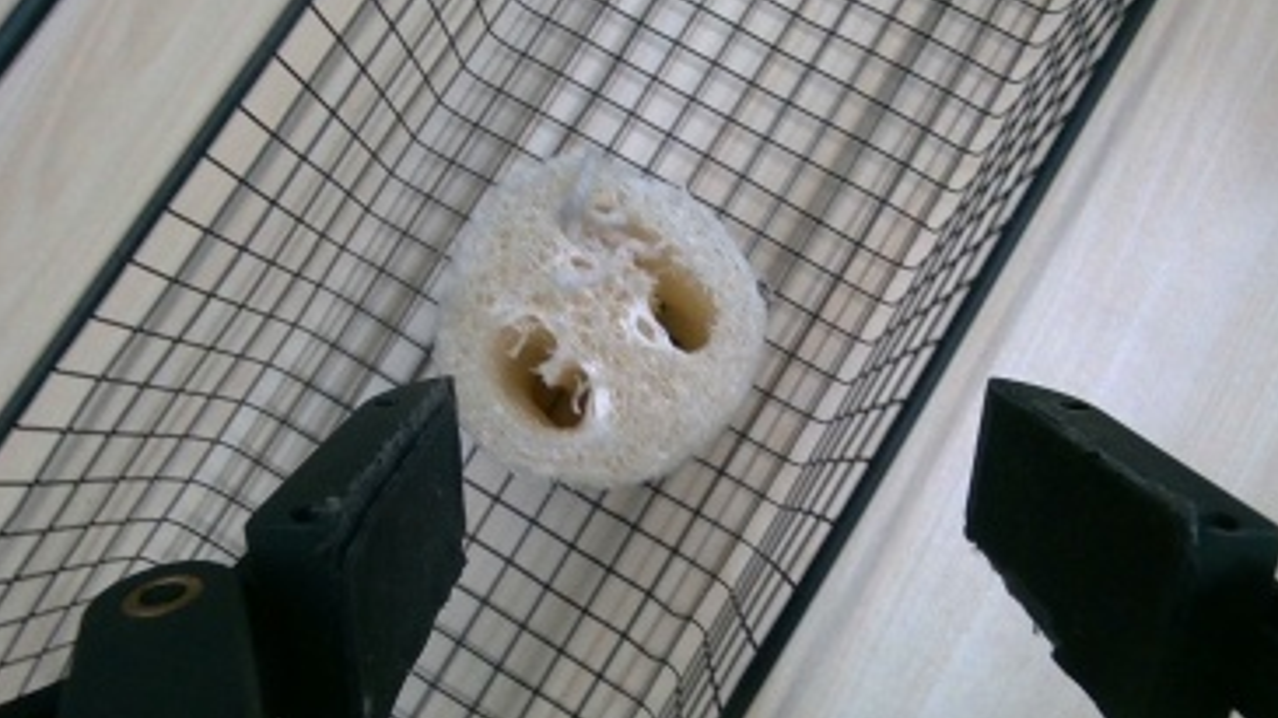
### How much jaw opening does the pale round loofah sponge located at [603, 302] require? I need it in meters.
The physical width of the pale round loofah sponge located at [603, 302] comes out to 0.06 m.

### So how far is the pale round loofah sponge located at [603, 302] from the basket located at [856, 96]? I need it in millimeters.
The Euclidean distance from the pale round loofah sponge located at [603, 302] to the basket located at [856, 96] measures 133 mm.

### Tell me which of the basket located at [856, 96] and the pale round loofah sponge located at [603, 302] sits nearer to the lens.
Weighing the basket located at [856, 96] against the pale round loofah sponge located at [603, 302] for camera distance, the nearer is the pale round loofah sponge.

